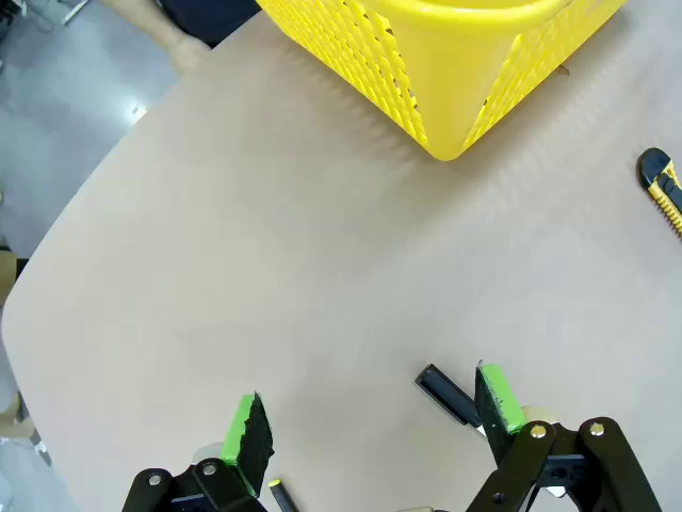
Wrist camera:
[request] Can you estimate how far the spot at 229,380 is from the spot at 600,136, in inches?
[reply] 12.8 inches
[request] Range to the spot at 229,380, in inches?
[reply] 10.3 inches
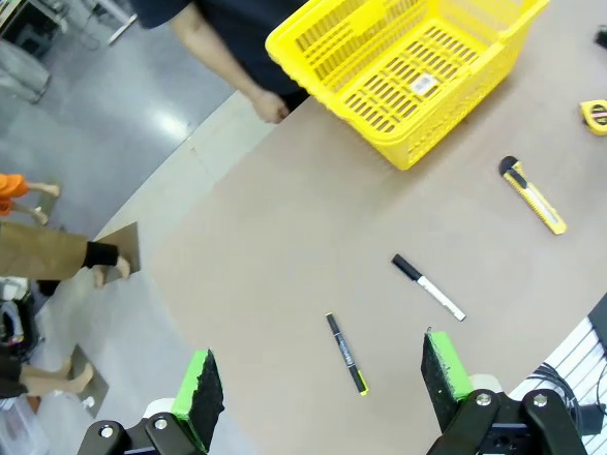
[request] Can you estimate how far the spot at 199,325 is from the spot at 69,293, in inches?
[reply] 74.9 inches
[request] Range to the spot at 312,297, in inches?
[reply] 22.7 inches
